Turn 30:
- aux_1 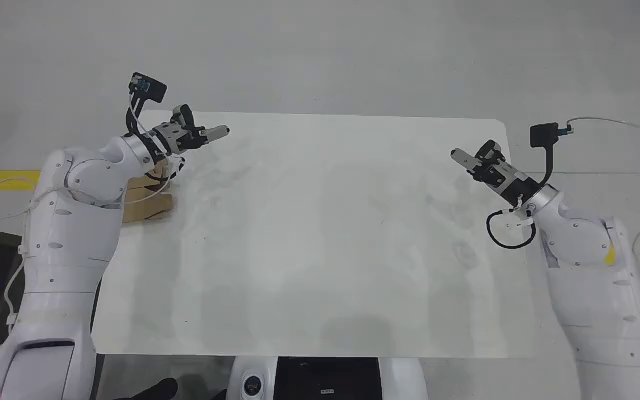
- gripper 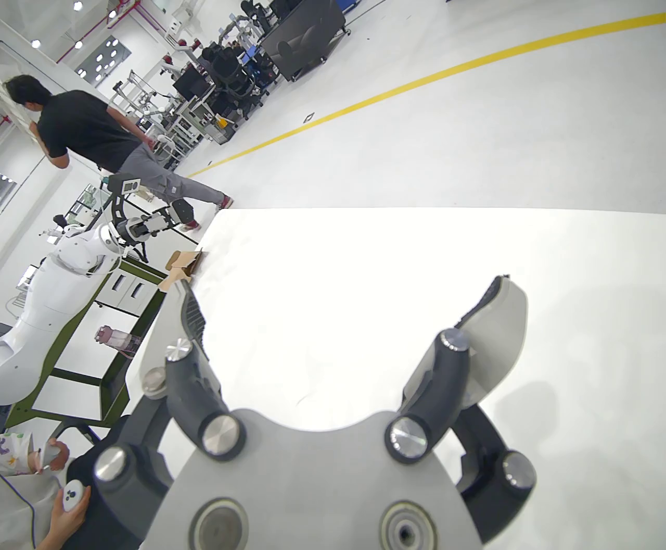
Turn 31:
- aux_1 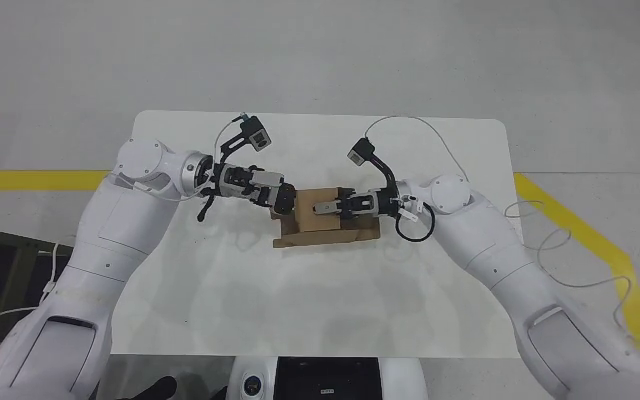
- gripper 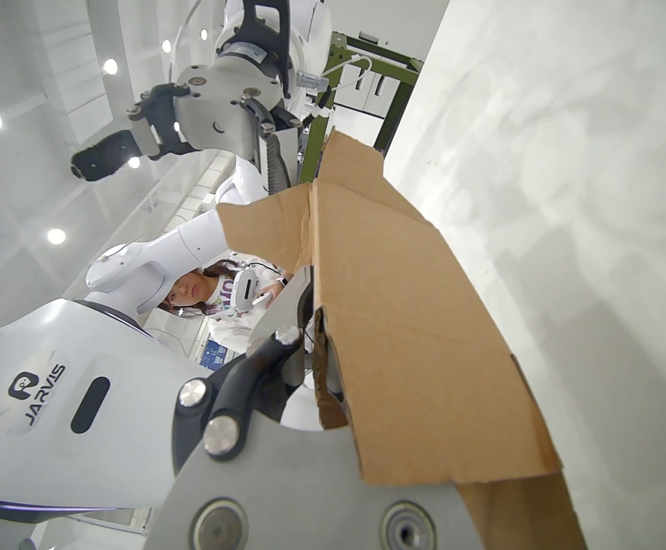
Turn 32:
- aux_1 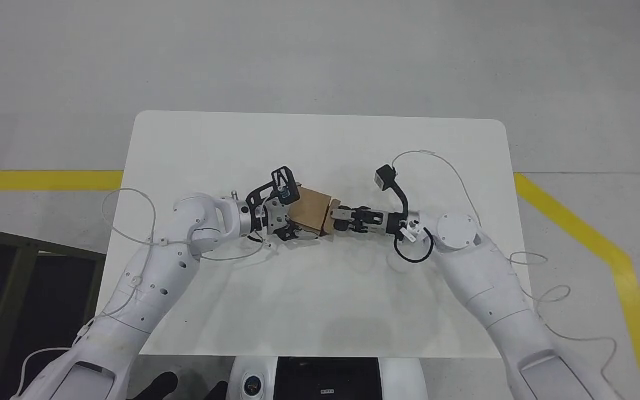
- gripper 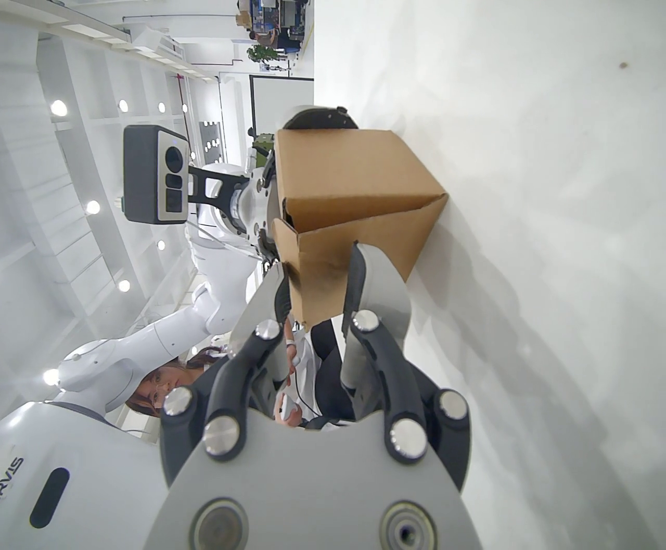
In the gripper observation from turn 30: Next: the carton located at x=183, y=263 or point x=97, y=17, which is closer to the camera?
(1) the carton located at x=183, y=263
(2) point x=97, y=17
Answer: 1
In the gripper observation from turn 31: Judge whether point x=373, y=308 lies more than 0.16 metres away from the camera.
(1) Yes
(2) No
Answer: 2
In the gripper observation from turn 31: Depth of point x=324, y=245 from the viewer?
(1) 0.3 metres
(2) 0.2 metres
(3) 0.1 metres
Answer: 3
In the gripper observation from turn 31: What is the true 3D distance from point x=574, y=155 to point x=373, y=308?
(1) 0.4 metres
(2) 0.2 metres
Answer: 2
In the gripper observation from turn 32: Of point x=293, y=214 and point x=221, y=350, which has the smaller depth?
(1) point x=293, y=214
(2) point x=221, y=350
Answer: 1
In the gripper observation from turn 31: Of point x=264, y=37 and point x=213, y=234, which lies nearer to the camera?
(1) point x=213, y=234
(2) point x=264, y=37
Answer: 2
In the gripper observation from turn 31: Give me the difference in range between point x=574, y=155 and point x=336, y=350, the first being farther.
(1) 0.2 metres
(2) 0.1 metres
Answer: 2
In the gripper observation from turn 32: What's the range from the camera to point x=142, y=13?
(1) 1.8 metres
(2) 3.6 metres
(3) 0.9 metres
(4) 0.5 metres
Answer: 2
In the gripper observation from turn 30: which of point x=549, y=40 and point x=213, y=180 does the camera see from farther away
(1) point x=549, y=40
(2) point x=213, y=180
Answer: 2
